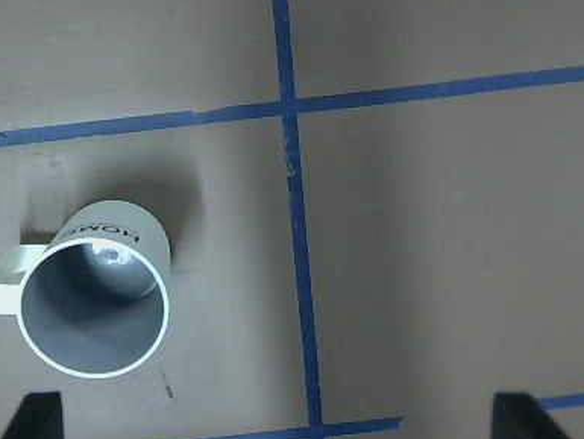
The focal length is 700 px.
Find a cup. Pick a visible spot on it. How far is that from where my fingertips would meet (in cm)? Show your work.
Where the fingertips would meet: at (272, 409), depth ≈ 16.0 cm
Cup: at (87, 300), depth ≈ 47.3 cm
Forward = object depth − fingertip depth = 47.3 − 16.0 = 31.3 cm
Right of the fingertips ≈ -10.2 cm
Down from the fingertips ≈ 4.0 cm
Distance = √(forward² + right² + down²) = √(31.3² + (-10.2)² + 4.0²) = 33.2 cm
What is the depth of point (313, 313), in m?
0.494
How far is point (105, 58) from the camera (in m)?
0.456
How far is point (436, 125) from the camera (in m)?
0.471
